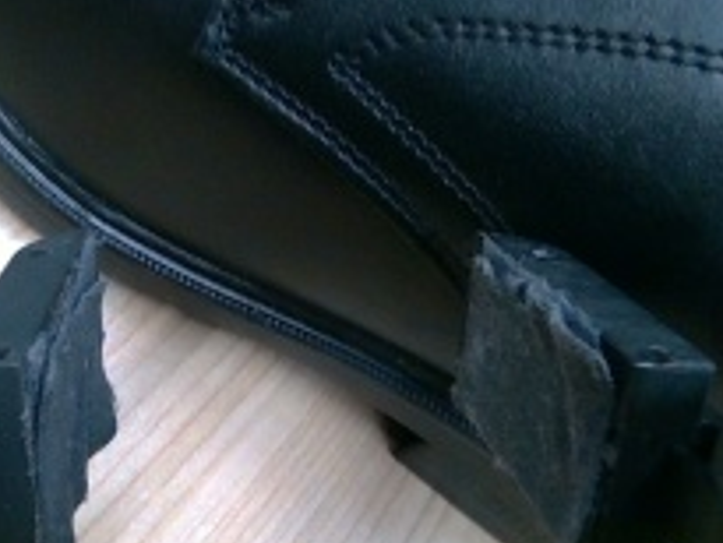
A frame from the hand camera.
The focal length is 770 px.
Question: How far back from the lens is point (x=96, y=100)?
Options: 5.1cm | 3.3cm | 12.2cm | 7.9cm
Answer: 12.2cm

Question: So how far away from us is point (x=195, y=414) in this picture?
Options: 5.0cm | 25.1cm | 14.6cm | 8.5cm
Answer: 14.6cm

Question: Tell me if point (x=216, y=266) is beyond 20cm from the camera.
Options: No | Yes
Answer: No

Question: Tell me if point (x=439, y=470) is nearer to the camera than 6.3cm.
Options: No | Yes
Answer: No

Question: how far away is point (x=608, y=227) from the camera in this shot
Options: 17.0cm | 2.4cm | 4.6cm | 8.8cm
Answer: 8.8cm

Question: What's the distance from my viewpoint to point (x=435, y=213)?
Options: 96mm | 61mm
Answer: 96mm

